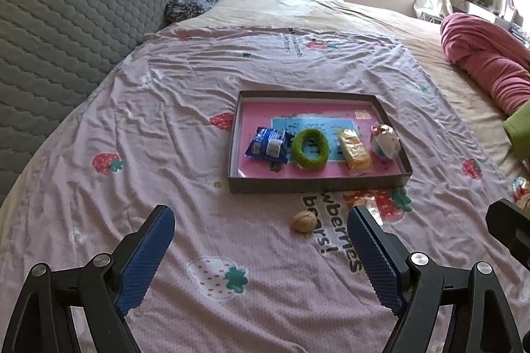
Question: Tell me the width of the blue snack packet in the real world.
A: 6 cm
B: 3 cm
Answer: A

Question: depth of the blue snack packet
A: 41 cm
B: 70 cm
C: 122 cm
D: 23 cm
Answer: A

Question: Between the blue snack packet at pixel 270,145 and the pink strawberry-print sheet at pixel 247,300, how far is it?
A: 24 cm
B: 44 cm
Answer: A

